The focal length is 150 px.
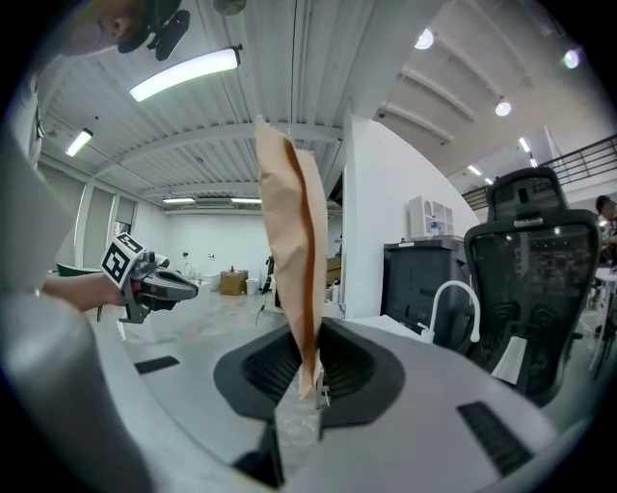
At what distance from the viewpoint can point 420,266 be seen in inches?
31.71

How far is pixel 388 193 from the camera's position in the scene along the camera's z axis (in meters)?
2.107

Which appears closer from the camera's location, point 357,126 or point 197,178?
point 357,126

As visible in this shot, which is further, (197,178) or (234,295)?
(234,295)

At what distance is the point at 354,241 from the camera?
1119 mm

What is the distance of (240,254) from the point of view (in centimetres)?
425.3

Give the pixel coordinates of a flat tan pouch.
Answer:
[294,242]

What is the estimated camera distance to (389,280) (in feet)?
3.501

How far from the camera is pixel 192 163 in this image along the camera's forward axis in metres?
2.176

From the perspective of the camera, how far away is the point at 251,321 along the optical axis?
2347mm

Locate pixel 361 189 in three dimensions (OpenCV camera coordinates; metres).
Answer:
(0.403, -0.465, 1.101)

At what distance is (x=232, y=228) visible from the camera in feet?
13.923

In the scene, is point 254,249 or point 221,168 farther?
point 254,249

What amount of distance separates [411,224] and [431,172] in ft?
4.762

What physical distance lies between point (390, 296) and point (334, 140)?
189.4 centimetres

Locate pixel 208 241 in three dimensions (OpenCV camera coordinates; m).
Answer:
(-3.306, -0.171, 4.137)

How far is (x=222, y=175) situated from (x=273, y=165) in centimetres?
373.5

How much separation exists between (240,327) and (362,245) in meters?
2.239
